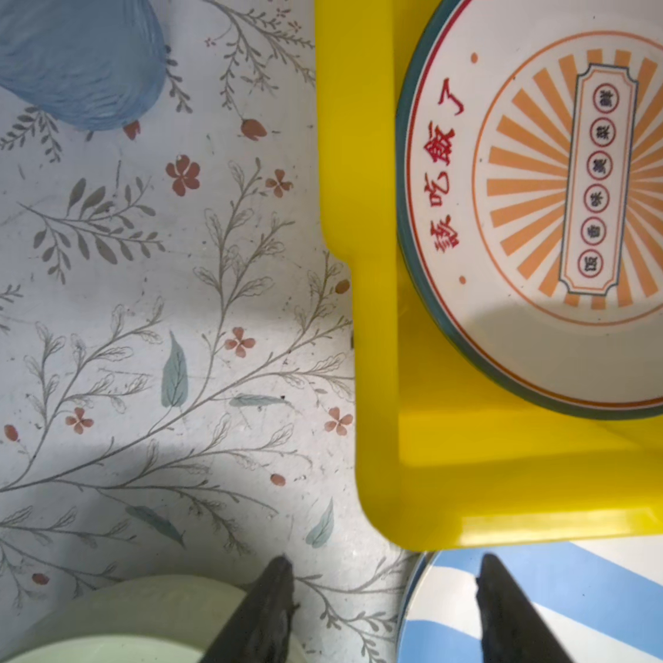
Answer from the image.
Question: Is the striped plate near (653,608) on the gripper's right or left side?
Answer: right

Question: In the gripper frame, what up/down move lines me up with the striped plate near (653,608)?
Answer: down: 13.0 centimetres

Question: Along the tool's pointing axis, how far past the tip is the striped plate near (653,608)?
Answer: approximately 7.4 centimetres

